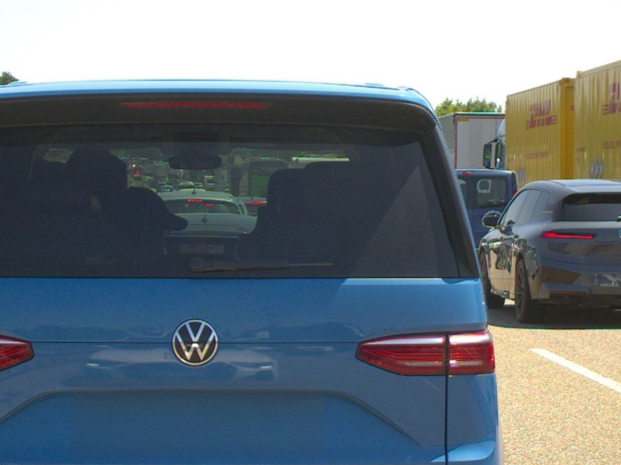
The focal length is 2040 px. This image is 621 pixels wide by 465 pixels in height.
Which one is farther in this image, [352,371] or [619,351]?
[619,351]

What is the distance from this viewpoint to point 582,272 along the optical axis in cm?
2300

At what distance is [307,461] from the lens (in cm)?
568

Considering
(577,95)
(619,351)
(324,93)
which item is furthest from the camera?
(577,95)

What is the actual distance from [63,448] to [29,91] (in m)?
1.05

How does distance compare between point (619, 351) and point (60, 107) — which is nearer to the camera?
point (60, 107)

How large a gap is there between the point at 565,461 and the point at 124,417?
6522mm

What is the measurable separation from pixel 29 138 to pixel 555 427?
8.26 m

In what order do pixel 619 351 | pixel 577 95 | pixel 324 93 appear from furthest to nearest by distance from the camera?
pixel 577 95
pixel 619 351
pixel 324 93

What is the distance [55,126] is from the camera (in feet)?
18.8

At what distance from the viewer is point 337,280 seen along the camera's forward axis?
5.64 m

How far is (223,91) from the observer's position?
6146 mm

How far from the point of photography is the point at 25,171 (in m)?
5.70

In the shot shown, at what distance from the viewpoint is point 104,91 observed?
5.93 m

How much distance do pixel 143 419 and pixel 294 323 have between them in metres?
0.53

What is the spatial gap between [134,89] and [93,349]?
0.87m

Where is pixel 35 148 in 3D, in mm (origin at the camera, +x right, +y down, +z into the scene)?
(-767, -235, 5656)

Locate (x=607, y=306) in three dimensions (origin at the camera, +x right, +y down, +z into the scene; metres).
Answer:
(3.37, 0.83, 23.33)

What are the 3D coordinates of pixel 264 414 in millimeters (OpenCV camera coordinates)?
(-128, 505, 5688)

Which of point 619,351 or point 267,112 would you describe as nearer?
point 267,112

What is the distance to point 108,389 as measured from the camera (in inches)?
222

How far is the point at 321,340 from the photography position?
5658mm

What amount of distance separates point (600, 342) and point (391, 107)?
15432 mm
